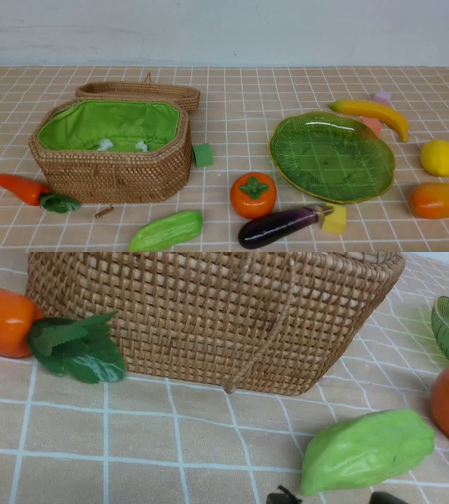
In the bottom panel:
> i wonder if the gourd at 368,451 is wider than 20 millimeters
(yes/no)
Yes.
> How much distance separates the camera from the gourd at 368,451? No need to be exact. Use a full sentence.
Seen from the camera, the gourd at 368,451 lies at a depth of 268 millimeters.
